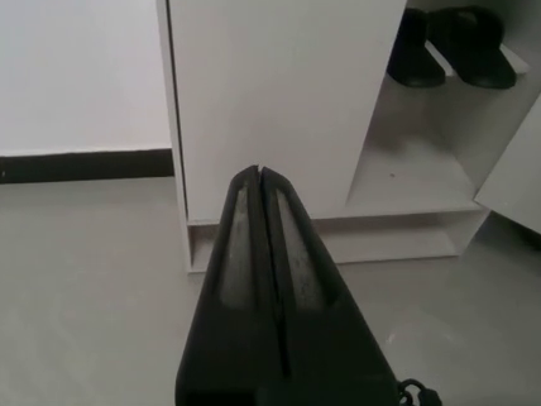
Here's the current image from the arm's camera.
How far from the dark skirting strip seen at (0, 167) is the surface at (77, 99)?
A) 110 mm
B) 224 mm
B) 224 mm
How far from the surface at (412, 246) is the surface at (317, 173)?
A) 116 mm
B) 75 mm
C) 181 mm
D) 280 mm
D) 280 mm
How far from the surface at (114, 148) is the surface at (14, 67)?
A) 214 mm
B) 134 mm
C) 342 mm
A) 214 mm
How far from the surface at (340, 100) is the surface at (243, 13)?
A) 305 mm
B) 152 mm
B) 152 mm
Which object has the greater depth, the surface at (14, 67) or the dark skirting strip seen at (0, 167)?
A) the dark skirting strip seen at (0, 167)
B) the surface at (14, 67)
A) the dark skirting strip seen at (0, 167)
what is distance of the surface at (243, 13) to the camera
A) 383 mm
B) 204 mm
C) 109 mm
A) 383 mm
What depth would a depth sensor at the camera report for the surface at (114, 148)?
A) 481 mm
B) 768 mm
B) 768 mm
